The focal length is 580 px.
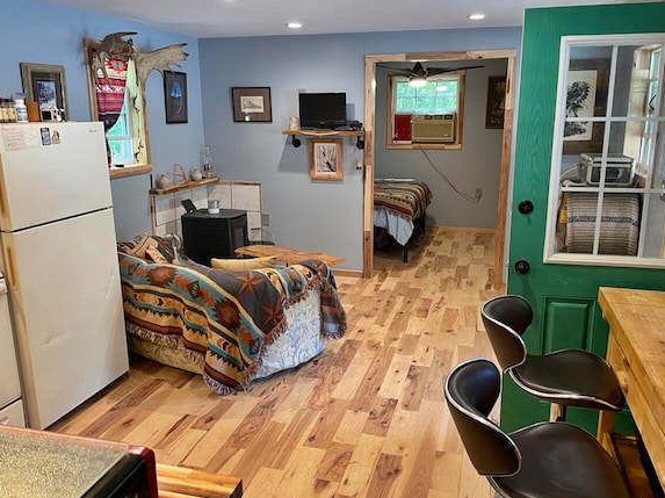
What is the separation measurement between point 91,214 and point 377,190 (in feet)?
13.2

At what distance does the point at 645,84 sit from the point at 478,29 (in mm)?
2939

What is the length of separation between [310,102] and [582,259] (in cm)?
352

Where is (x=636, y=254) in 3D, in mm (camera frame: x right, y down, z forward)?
(1314, 25, 2472)

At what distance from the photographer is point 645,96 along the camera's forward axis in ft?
7.71

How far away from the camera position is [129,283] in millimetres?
3563

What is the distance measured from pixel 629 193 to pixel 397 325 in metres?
2.37

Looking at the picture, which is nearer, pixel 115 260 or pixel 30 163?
pixel 30 163

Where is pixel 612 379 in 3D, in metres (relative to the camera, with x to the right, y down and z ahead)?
(0.96, 0.45, 1.97)

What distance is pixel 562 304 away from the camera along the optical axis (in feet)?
8.34

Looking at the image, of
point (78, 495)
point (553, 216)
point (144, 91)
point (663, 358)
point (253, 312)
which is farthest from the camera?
point (144, 91)

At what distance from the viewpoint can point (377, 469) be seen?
267cm

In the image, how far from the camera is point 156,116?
199 inches

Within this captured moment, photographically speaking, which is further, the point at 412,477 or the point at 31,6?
the point at 31,6

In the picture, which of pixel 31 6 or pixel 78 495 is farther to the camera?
pixel 31 6

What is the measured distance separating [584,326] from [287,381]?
1.80m

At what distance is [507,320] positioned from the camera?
6.91ft

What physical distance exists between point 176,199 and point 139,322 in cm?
206

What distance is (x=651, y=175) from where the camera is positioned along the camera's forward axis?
2.41m

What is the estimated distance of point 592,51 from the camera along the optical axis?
2327 millimetres

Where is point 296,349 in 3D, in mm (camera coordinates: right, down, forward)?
(-227, 638, 3658)

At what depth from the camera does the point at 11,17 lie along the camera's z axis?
3.56m

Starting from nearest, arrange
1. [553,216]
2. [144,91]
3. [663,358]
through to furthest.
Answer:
[663,358] < [553,216] < [144,91]
